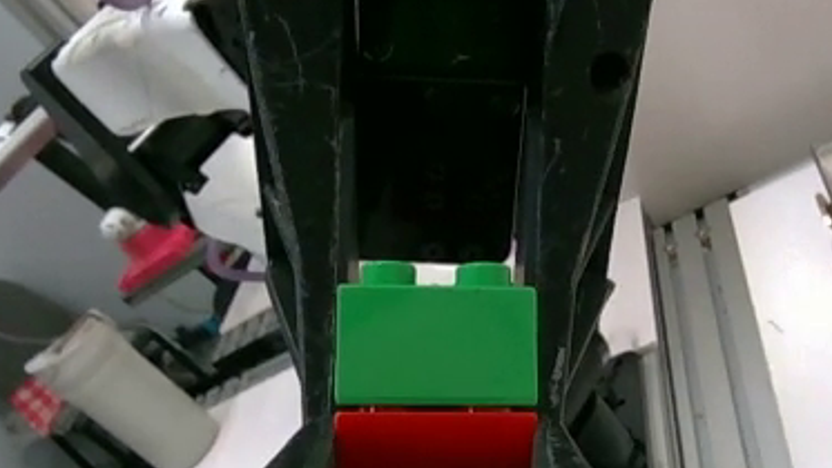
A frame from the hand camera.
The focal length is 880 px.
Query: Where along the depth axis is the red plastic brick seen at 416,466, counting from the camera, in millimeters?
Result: 137 mm from the camera.
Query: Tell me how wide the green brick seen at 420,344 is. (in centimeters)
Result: Approximately 1.9 cm.
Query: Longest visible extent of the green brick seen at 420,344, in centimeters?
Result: 3.1 cm or so.
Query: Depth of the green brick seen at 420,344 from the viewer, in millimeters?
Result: About 138 mm.
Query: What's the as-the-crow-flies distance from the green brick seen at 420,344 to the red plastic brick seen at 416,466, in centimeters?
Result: I'd say 1.9 cm.
